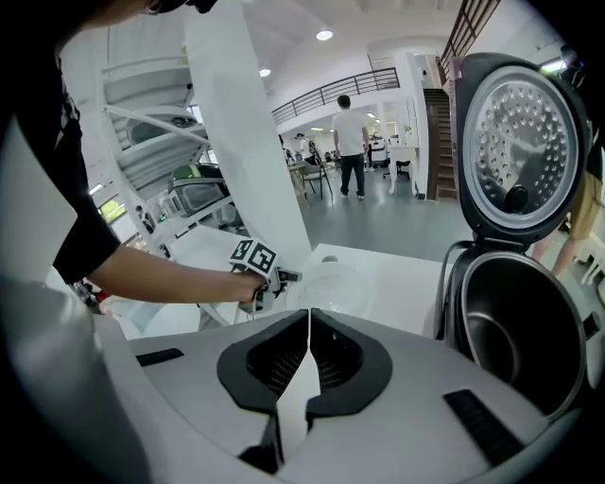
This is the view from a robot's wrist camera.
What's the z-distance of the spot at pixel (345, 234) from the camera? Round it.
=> About 5 feet
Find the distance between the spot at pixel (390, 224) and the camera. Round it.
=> About 5 feet
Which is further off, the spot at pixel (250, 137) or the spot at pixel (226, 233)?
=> The spot at pixel (226, 233)
